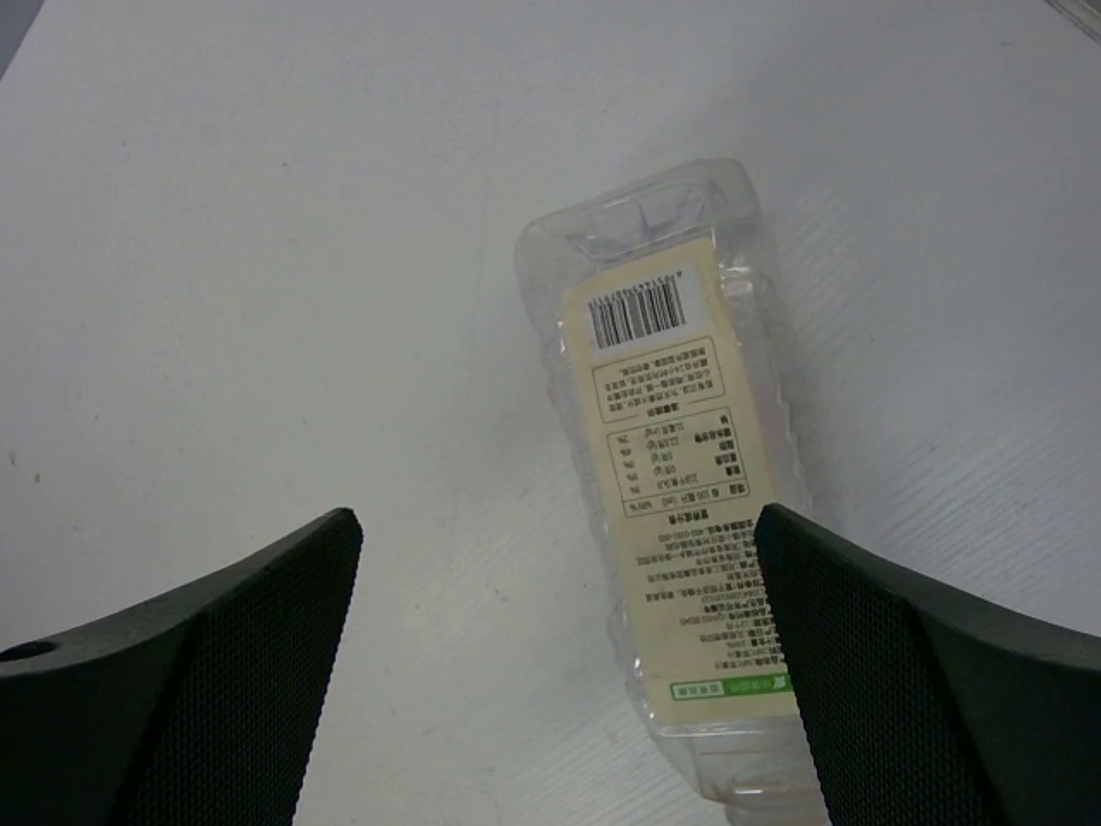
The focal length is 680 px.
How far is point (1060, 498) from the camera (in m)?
0.23
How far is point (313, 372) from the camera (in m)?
0.34
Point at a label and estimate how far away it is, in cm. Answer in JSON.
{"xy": [663, 386], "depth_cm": 19.7}
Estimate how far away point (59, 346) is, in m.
0.42
